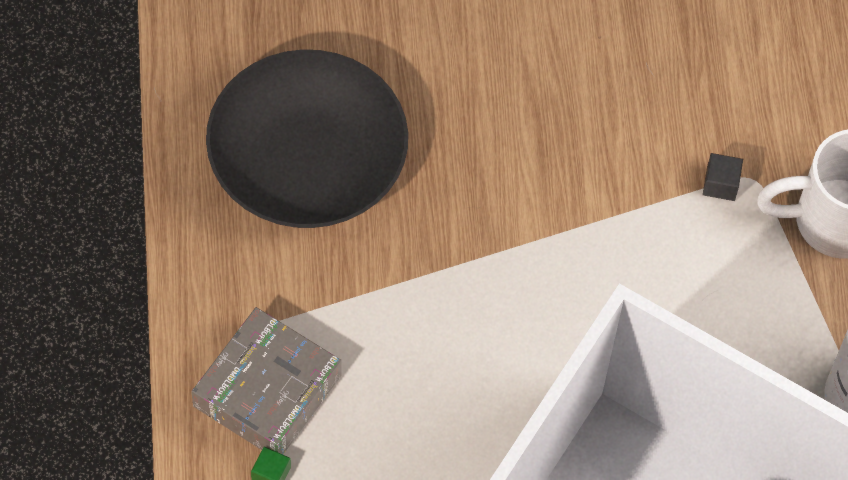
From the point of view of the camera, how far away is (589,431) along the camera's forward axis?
199.8 cm

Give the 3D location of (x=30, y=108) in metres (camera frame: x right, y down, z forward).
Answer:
(-0.446, -0.149, 3.074)

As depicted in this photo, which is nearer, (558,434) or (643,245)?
(558,434)

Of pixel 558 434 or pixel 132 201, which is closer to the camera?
pixel 558 434

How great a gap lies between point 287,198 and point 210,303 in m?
0.10

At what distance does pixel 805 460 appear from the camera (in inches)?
75.02

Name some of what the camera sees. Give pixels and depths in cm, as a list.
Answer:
- cube (722, 177): 206.8 cm
- box (266, 382): 197.7 cm

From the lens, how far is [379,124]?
2.09 m

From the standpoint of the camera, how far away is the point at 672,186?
6.866 ft

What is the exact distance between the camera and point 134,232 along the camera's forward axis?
3.01 meters

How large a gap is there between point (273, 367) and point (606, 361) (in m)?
0.24

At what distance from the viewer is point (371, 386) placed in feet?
6.60

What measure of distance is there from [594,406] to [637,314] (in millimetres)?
157

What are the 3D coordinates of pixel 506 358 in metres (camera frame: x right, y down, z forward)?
(0.062, 0.088, 2.025)

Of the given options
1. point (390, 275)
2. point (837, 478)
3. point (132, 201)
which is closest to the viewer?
point (837, 478)

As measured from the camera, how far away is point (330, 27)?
2.15 m

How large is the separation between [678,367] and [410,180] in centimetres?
29.9

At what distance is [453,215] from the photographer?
6.812 ft
